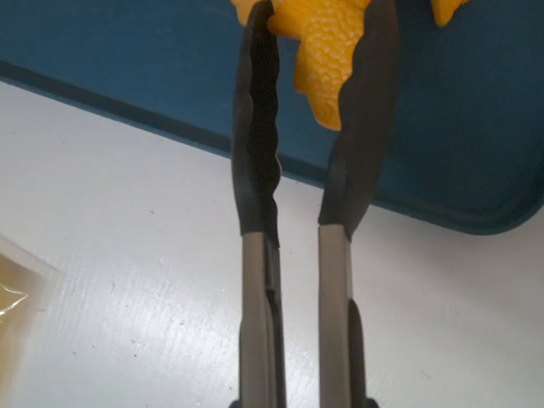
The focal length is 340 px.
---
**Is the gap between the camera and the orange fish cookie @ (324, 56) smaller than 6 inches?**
Yes

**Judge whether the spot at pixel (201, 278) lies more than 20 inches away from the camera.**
No

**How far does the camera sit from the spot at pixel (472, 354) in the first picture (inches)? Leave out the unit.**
6.9

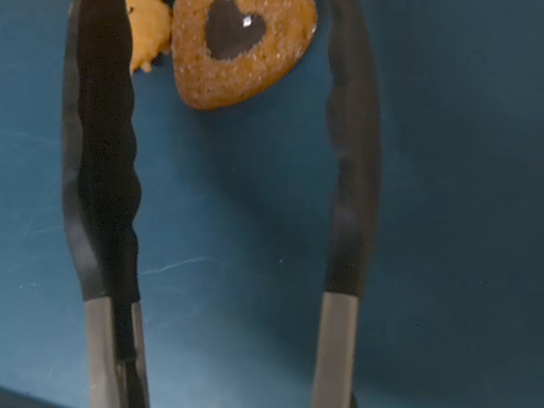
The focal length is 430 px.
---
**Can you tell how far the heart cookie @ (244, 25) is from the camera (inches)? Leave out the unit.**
5.8

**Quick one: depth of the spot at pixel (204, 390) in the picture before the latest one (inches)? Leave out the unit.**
7.7

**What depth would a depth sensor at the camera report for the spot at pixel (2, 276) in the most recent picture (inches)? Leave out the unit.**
6.0

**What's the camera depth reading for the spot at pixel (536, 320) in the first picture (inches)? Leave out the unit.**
6.7

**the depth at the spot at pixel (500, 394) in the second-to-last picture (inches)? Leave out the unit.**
6.8

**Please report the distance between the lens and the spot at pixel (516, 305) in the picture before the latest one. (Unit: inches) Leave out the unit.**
6.8

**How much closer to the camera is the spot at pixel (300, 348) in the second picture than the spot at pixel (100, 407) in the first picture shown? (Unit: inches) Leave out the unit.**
2.3

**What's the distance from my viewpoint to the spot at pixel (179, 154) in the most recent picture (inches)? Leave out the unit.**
6.1

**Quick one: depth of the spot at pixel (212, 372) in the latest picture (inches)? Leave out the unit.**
5.8

